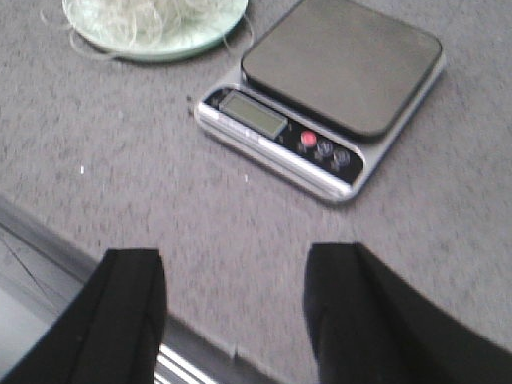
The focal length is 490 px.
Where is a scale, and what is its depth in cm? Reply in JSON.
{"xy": [316, 103], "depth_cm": 38.7}
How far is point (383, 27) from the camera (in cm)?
43.9
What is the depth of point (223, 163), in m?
0.393
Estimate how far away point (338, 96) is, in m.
0.392
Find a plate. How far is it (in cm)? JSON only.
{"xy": [197, 37], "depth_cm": 46.2}
